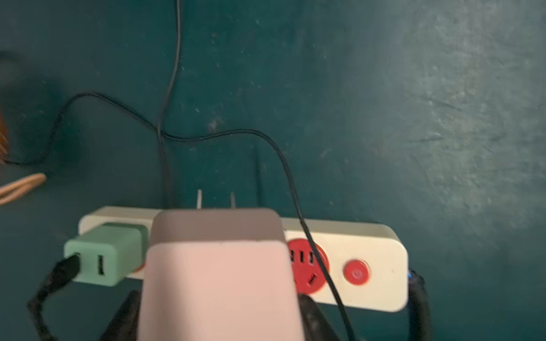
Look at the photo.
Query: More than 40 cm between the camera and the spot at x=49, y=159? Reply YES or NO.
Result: NO
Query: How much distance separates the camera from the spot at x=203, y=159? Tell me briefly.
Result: Roughly 25.4 cm.
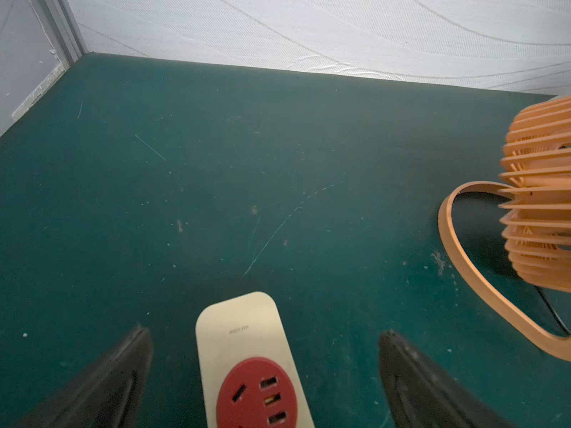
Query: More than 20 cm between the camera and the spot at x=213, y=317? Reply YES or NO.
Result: NO
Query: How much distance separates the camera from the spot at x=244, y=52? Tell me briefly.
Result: Roughly 35.6 cm.
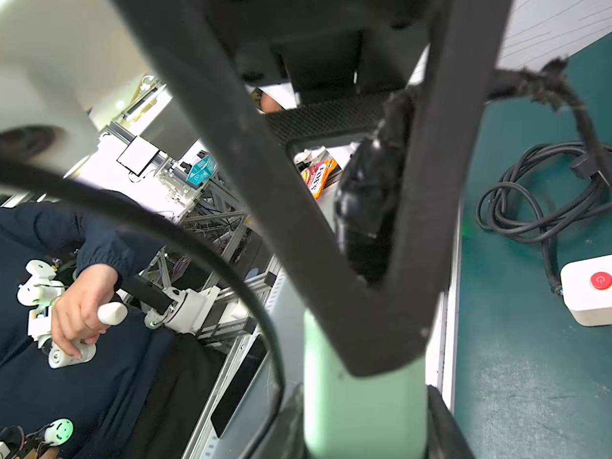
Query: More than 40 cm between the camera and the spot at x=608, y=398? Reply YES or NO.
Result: NO
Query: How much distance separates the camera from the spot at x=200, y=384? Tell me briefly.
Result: Roughly 89.3 cm.
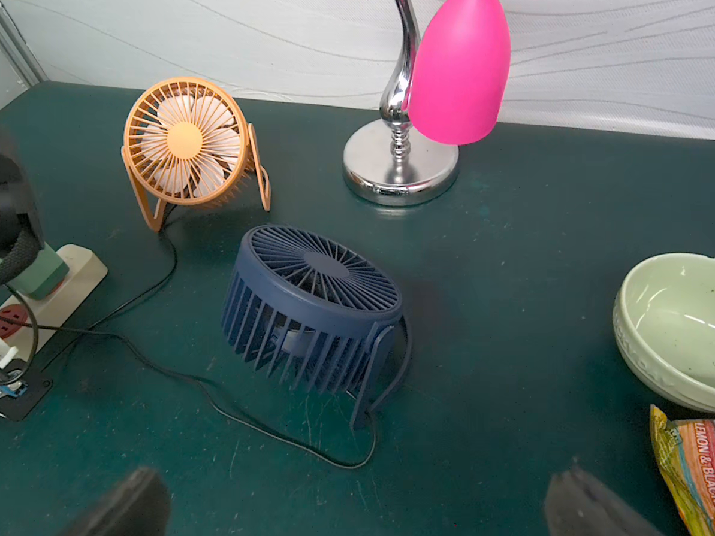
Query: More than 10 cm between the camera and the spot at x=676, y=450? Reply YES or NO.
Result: YES
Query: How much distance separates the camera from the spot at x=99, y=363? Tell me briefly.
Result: Roughly 37.5 cm.
